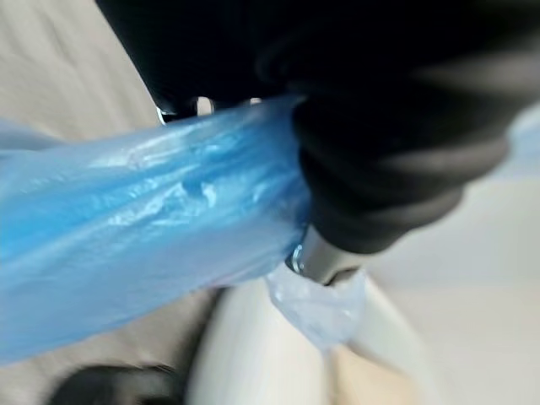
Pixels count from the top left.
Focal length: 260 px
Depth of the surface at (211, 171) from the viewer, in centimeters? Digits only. 7.2
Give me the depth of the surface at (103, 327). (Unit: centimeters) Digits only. 10.2
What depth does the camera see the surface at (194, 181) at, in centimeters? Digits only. 7.2
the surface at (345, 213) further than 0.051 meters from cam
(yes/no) yes
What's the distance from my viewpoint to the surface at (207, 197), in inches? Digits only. 2.8
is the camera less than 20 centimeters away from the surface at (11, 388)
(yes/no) no
